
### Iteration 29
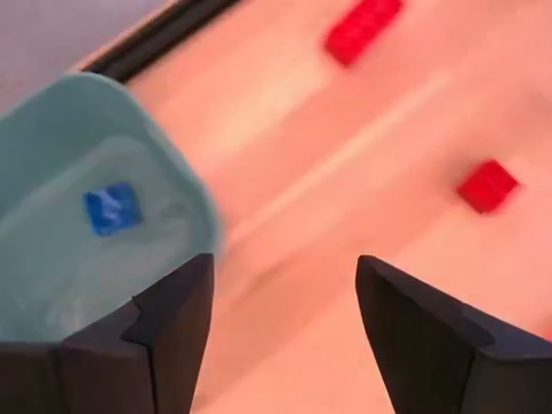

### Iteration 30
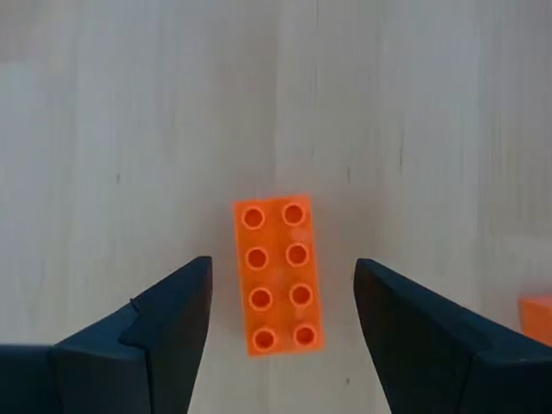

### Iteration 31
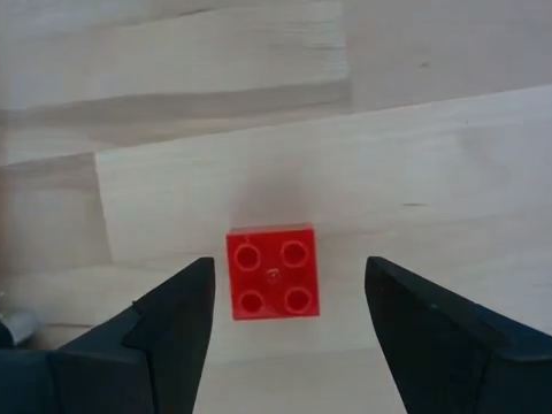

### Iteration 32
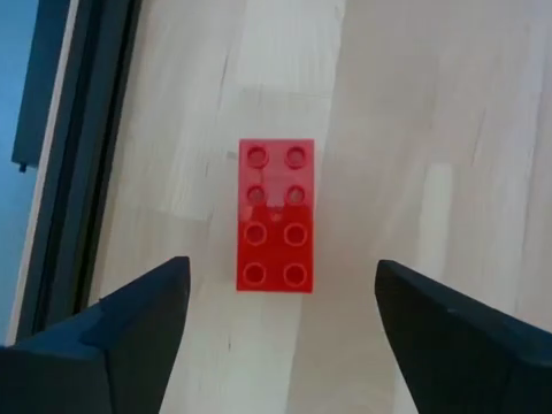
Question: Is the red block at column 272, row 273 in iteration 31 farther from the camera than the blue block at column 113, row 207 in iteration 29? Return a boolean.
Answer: false

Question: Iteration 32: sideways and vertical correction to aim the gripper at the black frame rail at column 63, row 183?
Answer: 3.7 in left; 0.4 in up

